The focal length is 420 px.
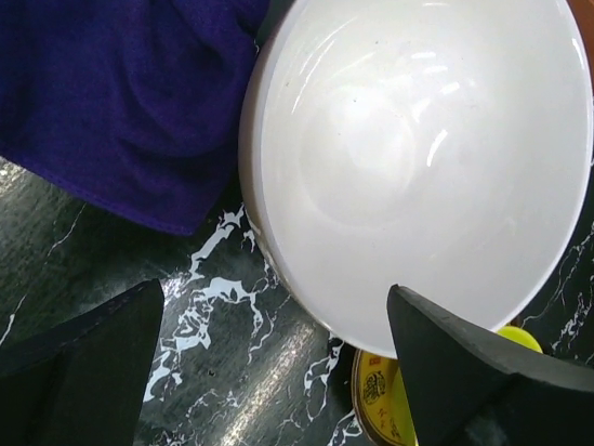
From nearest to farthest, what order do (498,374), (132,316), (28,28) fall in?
(498,374) → (132,316) → (28,28)

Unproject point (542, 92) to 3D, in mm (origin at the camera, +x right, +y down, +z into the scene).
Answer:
(126, -67, 223)

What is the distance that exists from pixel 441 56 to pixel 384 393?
0.217 metres

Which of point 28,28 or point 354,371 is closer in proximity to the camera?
point 28,28

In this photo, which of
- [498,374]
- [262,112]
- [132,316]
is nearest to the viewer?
[498,374]

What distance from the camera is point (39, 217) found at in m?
0.195

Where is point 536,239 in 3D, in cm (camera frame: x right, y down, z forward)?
(12.7, 0.9, 22.8)

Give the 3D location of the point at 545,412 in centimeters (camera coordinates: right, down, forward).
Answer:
(3.8, 2.9, 6.4)

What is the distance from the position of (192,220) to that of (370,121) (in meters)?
0.113

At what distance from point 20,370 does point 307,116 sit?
18.2cm

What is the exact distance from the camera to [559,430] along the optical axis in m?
0.061

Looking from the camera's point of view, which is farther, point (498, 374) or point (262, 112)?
point (262, 112)

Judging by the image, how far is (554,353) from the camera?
0.376 metres

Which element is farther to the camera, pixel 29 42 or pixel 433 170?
pixel 433 170

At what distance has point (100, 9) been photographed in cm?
18.5

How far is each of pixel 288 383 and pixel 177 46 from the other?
20.3 centimetres

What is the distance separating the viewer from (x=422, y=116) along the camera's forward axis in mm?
246

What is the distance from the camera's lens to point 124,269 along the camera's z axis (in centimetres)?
21.5

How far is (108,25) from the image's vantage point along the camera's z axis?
186 mm

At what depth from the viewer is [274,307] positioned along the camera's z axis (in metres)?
0.254

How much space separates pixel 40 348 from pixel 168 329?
0.150 meters

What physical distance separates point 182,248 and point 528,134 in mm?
198

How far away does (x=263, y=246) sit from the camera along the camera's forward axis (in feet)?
0.526
